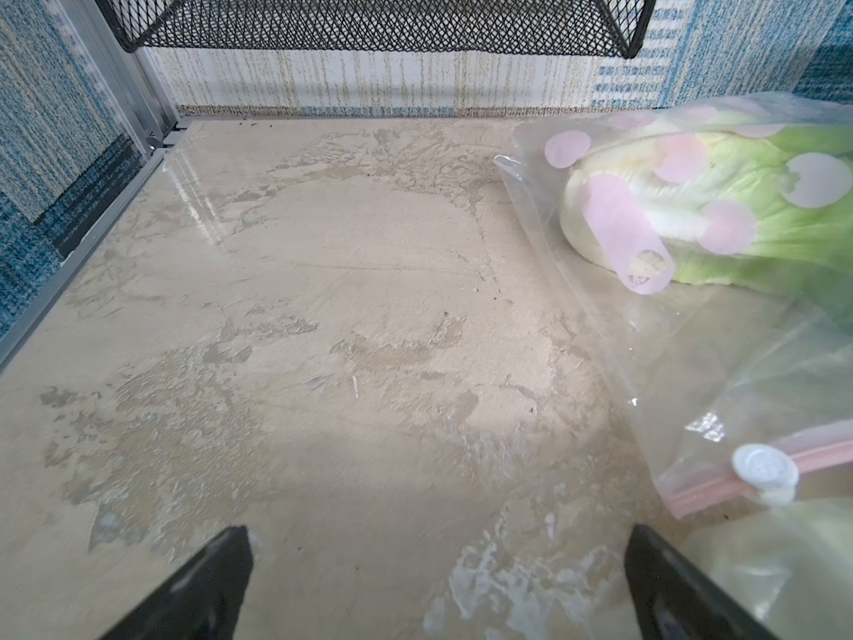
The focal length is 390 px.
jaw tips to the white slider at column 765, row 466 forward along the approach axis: 2.7 cm.
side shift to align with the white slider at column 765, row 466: Right by 10.4 cm.
